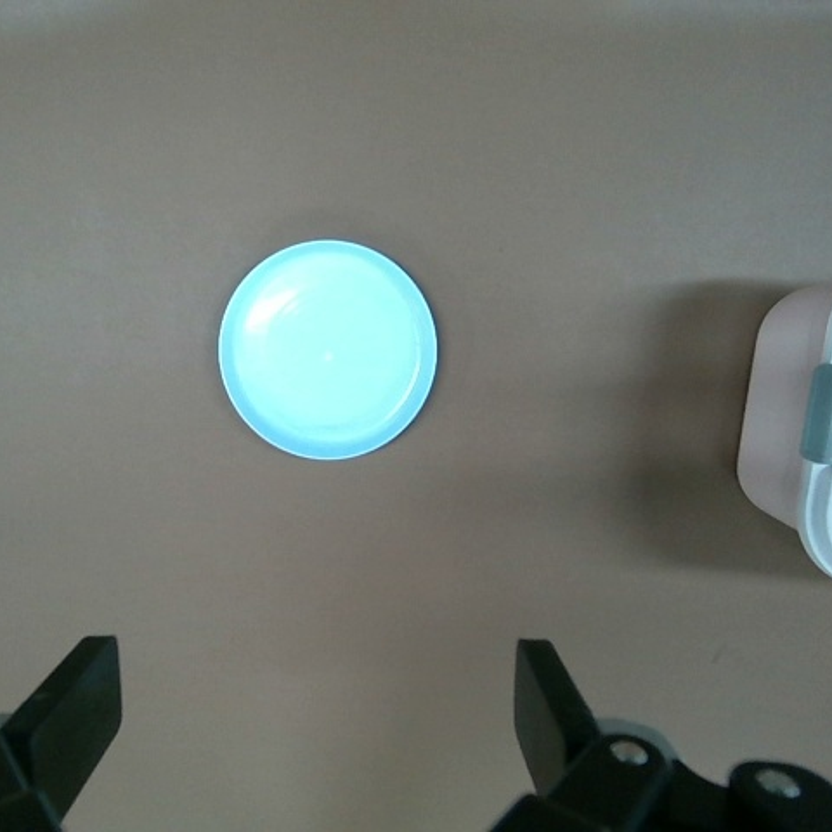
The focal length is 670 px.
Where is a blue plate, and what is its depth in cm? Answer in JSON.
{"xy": [328, 345], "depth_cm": 58.5}
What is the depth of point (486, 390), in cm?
59.1
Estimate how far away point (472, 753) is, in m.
0.638
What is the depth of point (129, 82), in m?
0.564
